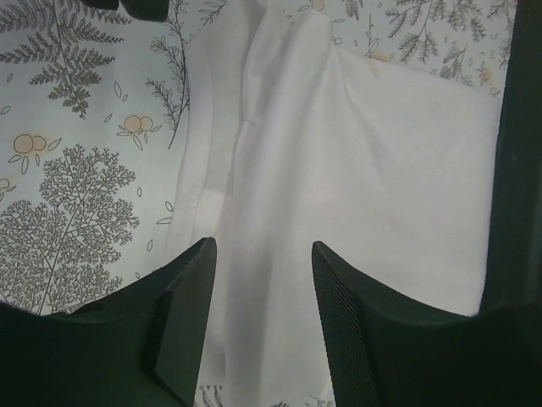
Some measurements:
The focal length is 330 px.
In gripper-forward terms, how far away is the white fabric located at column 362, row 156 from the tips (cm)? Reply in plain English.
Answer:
It's 6.9 cm.
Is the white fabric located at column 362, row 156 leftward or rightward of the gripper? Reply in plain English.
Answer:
Right, judging by the image.
